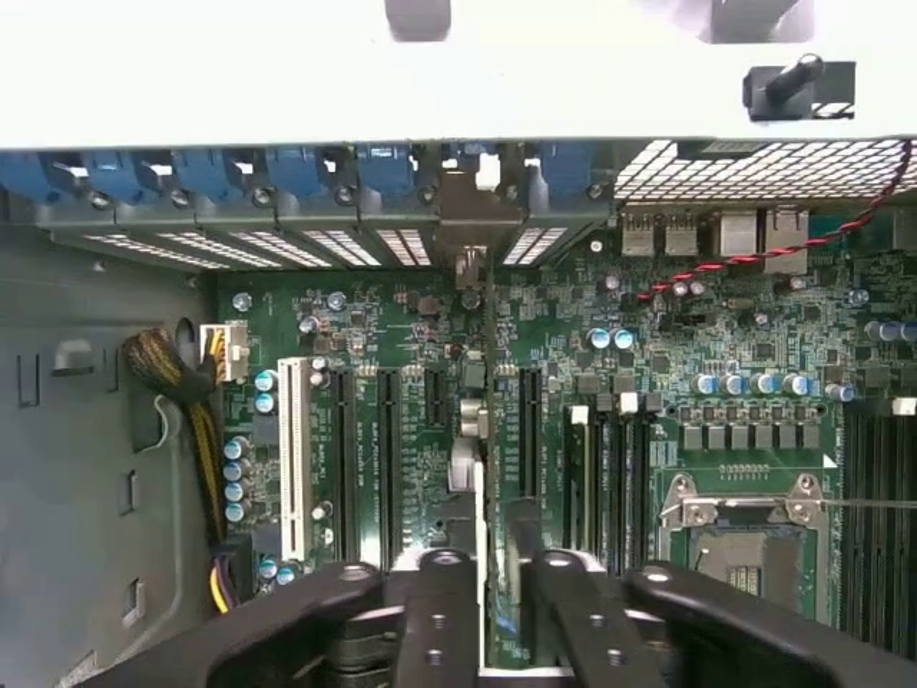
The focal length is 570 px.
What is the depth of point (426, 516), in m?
0.250
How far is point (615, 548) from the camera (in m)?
0.248
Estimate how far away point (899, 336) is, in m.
0.247
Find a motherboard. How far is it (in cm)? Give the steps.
Location: (669, 423)
Endpoints: (227, 483), (850, 410)
Size in the image = √((850 - 227)² + (483 - 410)²) = 627 px
Real size ≈ 27.7 cm
Depth = focal length × real size / size in the image = 570 × 27.7 / 627 = 25.2 cm
